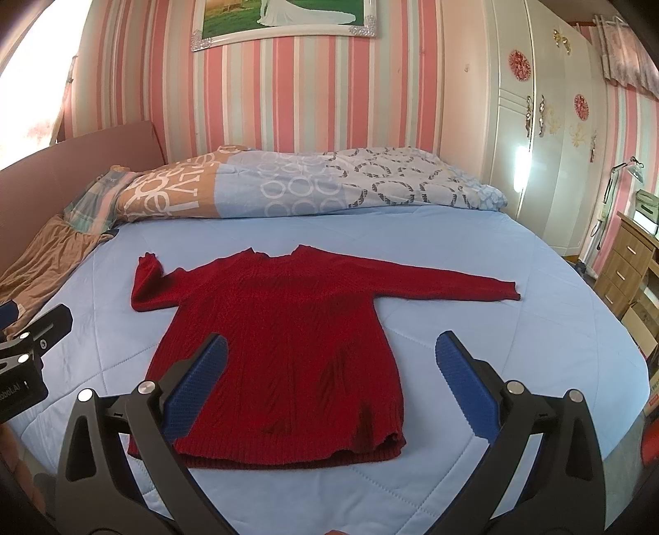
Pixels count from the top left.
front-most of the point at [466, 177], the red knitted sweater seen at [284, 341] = red knitted sweater seen at [284, 341]
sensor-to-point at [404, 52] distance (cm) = 131.6
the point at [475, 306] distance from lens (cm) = 49.7
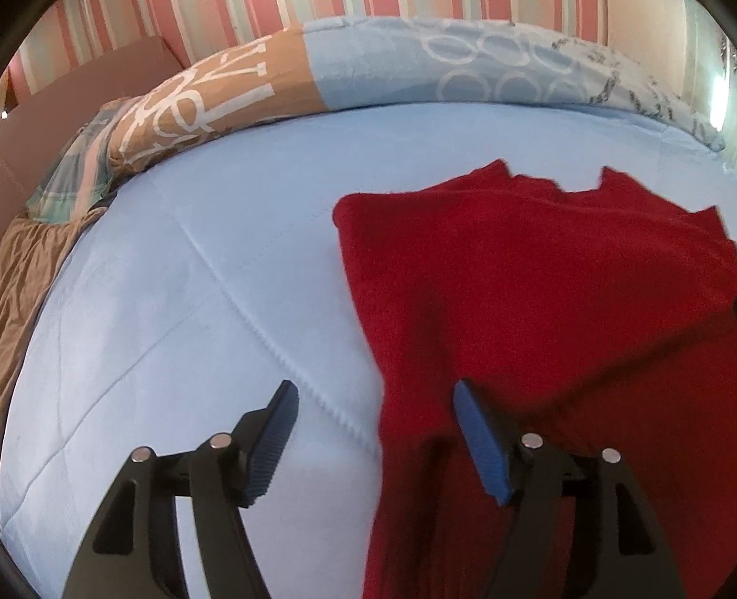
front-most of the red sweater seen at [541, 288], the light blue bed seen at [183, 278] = red sweater
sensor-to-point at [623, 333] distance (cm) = 10.8
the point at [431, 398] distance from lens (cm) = 12.3
